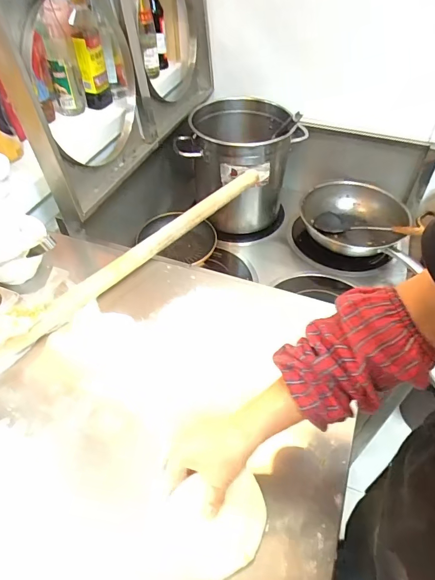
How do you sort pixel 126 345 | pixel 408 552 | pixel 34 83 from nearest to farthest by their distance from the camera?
1. pixel 408 552
2. pixel 126 345
3. pixel 34 83

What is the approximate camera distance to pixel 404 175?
49.82 inches

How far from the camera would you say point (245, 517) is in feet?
1.467

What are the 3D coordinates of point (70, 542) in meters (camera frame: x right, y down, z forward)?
(-0.177, 0.302, 0.467)

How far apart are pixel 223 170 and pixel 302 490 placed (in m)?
0.870

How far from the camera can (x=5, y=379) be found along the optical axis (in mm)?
579

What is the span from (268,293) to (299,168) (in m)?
0.668

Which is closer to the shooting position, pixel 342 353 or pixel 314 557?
pixel 342 353

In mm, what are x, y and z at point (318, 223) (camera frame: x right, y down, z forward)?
(357, -236, 1375)

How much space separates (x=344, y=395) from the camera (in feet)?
1.212

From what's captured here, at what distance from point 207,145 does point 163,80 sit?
0.953ft

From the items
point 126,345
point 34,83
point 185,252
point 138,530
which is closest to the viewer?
point 138,530

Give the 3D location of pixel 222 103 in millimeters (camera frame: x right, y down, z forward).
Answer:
(15, -574, 1206)

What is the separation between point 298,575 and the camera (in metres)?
0.415

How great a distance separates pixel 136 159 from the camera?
1007mm

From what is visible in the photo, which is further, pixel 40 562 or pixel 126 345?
pixel 126 345

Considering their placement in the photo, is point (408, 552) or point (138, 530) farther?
point (138, 530)

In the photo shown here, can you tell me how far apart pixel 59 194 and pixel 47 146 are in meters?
0.104

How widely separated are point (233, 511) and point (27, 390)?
0.336 m

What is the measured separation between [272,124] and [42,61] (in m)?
0.684

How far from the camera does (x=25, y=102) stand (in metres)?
0.642

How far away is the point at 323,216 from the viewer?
134.8 cm

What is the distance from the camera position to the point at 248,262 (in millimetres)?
1204
